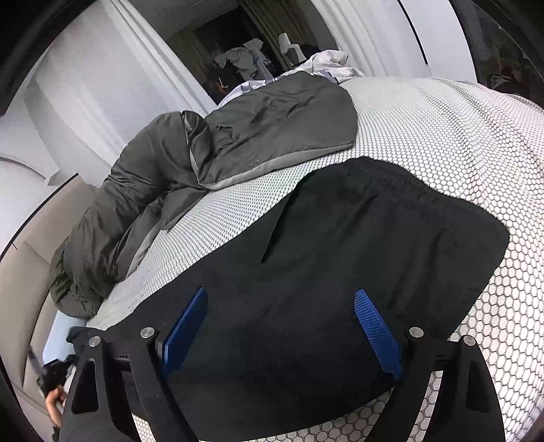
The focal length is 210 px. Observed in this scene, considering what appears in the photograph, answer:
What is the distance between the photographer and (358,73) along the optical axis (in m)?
0.827

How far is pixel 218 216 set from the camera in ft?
1.435

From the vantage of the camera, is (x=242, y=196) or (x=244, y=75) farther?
(x=244, y=75)

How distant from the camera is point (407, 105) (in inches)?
13.30

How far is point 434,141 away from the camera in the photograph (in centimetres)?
22.9

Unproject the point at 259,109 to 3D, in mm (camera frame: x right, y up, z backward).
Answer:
(-73, 453, -669)

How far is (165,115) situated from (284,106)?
424 millimetres

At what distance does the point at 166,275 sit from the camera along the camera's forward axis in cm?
38.4

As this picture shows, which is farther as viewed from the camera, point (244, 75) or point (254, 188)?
point (244, 75)

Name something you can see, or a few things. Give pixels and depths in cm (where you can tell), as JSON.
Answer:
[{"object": "quilt", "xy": [265, 129], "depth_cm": 54.7}, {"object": "pants", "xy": [374, 245]}, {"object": "bed", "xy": [459, 136]}]

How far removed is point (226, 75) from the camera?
8.462 feet

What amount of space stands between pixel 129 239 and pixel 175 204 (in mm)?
235

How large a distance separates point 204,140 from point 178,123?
115 mm

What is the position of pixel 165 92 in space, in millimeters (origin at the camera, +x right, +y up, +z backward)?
(-892, 1095, -1182)

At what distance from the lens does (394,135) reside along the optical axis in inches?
11.70

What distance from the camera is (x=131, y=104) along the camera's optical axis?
1232mm

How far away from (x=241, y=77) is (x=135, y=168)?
3.141m

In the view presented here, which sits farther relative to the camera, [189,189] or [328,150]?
[189,189]
